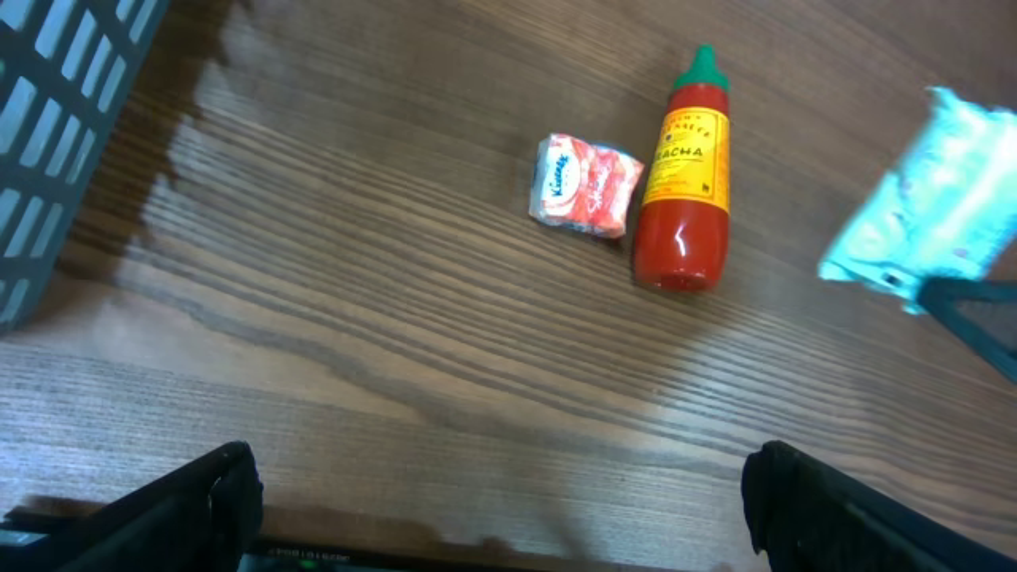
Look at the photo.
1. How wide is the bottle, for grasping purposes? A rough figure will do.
approx. 5 cm
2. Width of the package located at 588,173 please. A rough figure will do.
approx. 6 cm
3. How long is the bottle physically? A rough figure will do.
approx. 16 cm
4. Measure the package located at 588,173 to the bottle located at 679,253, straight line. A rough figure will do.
approx. 8 cm
